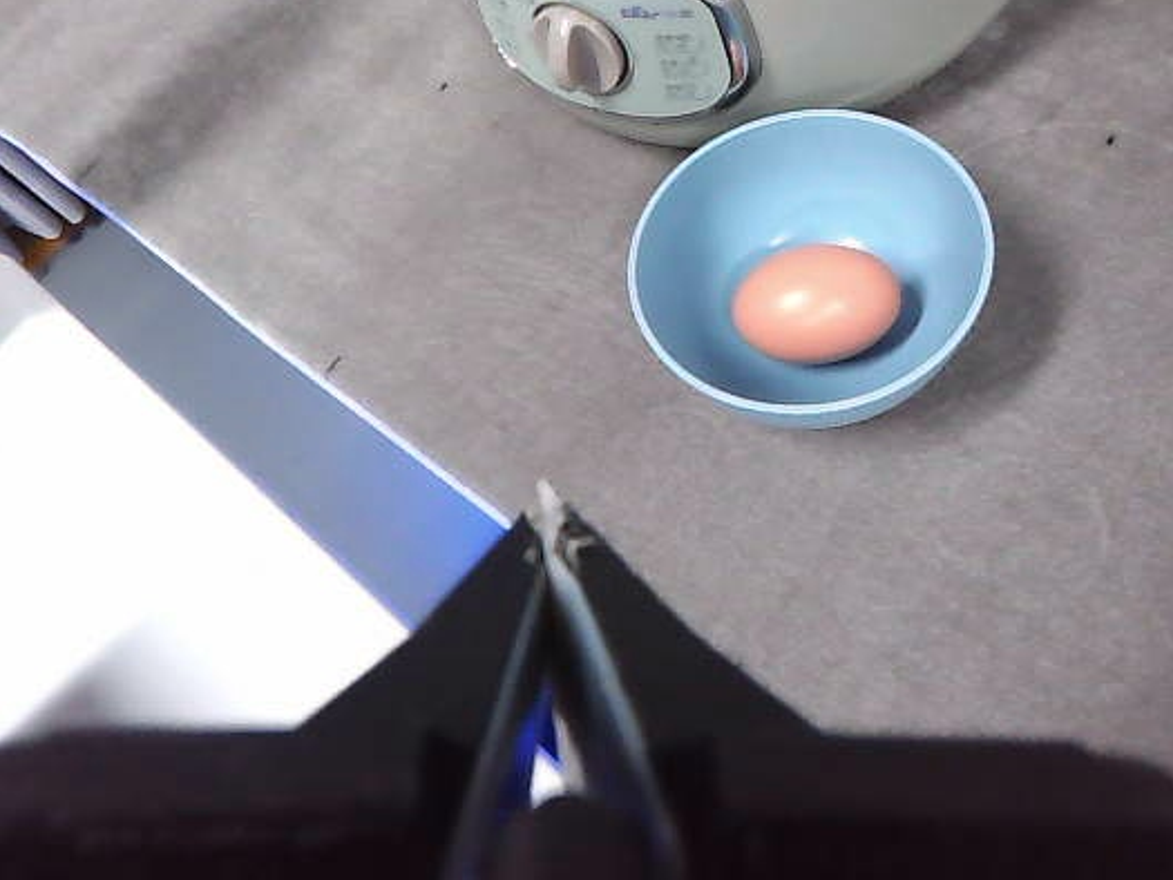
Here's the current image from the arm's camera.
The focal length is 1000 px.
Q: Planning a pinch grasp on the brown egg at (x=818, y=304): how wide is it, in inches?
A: 1.7 in
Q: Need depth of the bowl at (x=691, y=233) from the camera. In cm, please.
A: 38.4 cm
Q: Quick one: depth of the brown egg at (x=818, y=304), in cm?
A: 35.5 cm
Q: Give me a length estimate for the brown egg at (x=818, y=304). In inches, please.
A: 2.4 in
